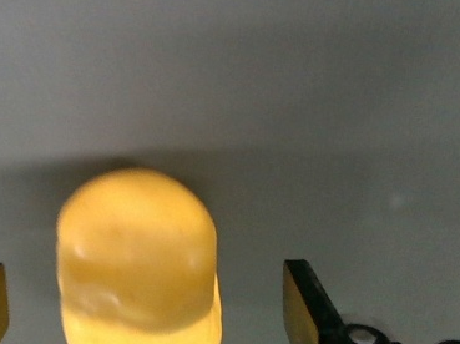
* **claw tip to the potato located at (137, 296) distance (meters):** 0.013
